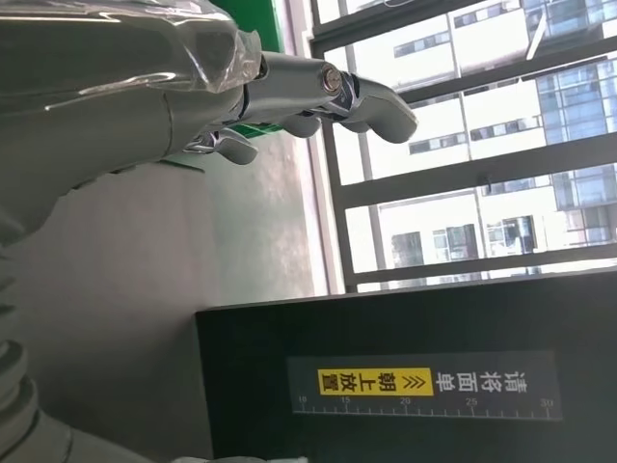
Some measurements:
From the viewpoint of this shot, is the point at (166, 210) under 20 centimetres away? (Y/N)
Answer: N
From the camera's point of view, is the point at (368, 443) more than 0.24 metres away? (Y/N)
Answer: Y
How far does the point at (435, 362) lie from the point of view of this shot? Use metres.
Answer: 0.322 metres
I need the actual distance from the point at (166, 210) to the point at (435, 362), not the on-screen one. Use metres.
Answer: 0.285 metres
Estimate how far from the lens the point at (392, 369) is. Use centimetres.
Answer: 33.4 centimetres
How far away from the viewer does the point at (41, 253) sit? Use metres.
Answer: 0.277 metres
